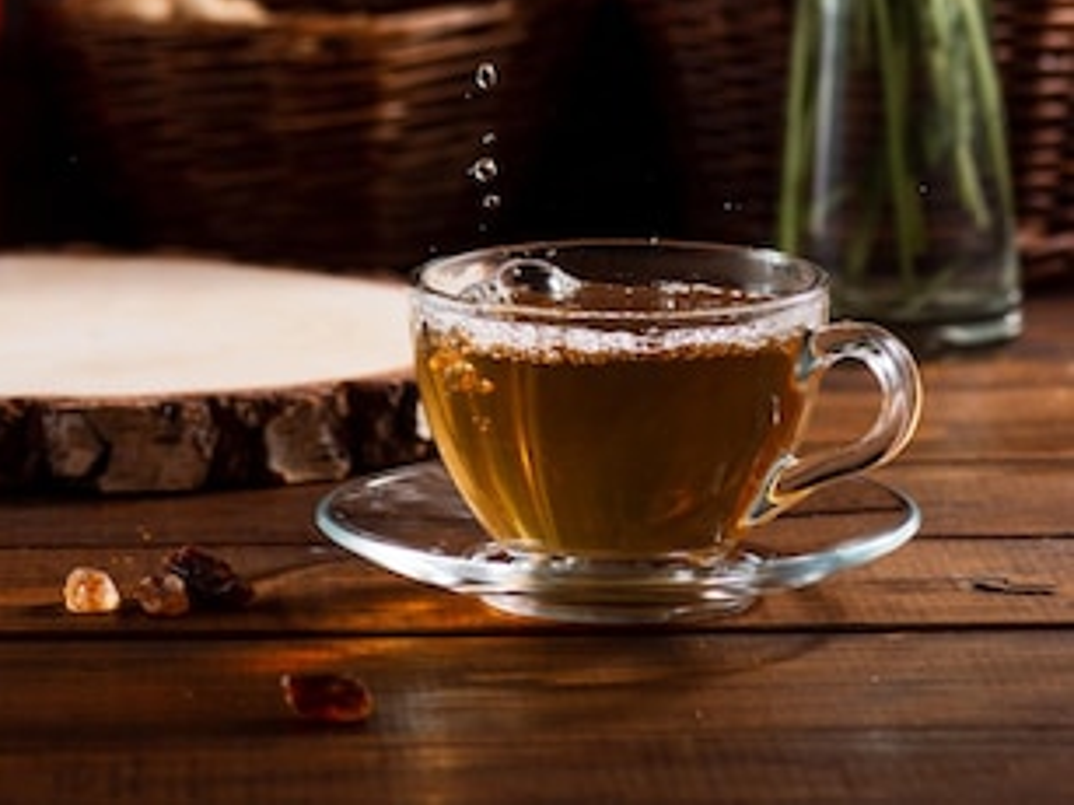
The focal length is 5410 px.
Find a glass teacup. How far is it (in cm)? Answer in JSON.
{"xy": [641, 404], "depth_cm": 121.3}
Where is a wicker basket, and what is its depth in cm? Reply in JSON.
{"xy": [309, 103], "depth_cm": 162.7}
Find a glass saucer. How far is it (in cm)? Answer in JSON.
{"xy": [603, 589], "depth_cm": 122.7}
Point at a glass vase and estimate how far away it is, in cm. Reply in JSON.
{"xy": [900, 12], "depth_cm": 156.0}
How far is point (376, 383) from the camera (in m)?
1.372
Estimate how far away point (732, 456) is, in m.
1.222
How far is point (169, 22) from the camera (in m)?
1.640
